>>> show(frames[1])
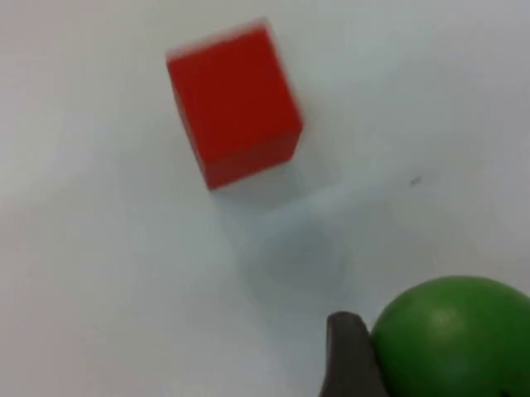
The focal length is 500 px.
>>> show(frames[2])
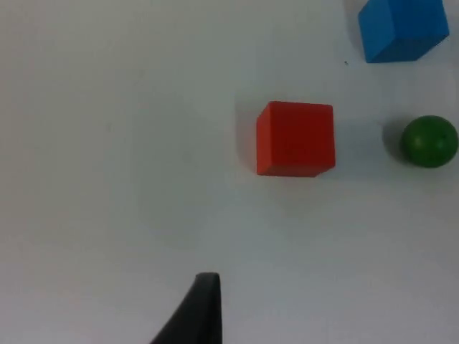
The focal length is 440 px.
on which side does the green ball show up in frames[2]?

Right

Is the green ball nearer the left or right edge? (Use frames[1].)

Right

